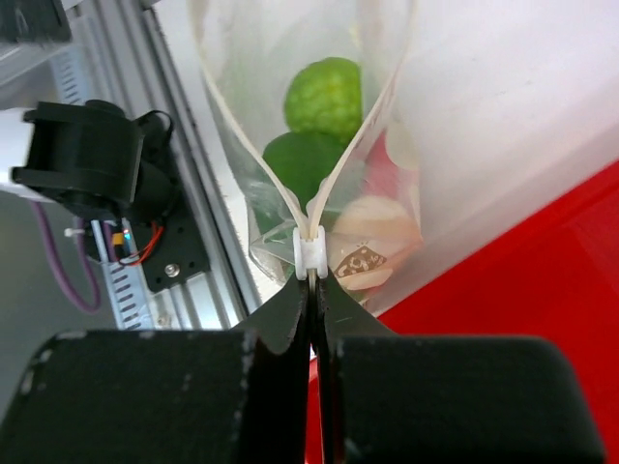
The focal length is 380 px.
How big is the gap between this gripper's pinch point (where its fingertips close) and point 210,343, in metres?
0.116

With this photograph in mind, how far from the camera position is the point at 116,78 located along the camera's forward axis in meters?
0.467

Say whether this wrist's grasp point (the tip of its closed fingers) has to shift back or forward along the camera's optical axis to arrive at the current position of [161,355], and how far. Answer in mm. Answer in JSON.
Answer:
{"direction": "back", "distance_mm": 116}

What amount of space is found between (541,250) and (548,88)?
163 mm

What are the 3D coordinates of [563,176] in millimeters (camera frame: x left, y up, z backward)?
(-230, 54, -345)

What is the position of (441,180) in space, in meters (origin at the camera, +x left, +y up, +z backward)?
(-0.124, 0.053, -0.368)

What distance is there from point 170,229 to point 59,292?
154mm

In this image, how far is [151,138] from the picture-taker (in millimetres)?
430

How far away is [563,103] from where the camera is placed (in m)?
0.359

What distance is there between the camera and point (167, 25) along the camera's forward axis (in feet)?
1.545

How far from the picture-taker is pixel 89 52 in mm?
485

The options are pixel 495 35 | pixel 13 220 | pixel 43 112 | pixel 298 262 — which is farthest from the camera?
pixel 13 220

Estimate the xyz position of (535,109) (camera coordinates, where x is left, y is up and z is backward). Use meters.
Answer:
(-0.215, 0.121, -0.363)

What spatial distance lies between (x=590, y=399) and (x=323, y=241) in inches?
12.06

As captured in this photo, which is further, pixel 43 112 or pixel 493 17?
pixel 493 17

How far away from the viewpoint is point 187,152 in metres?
0.425

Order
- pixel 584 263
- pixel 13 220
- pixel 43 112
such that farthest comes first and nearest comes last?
1. pixel 13 220
2. pixel 584 263
3. pixel 43 112

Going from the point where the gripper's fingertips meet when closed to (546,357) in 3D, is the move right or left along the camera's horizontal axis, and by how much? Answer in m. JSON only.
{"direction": "right", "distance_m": 0.022}

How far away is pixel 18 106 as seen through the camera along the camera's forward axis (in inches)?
19.41

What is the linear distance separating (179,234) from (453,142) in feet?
0.970

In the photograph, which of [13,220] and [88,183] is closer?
[88,183]

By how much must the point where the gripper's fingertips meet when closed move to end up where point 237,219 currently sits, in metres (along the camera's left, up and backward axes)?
(0.079, 0.032, -0.248)

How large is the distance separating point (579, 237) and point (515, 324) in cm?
9.5

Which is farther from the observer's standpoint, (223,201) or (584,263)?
(223,201)

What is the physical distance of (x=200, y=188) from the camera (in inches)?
16.25

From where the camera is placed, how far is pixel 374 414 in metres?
0.030

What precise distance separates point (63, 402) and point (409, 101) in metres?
0.409
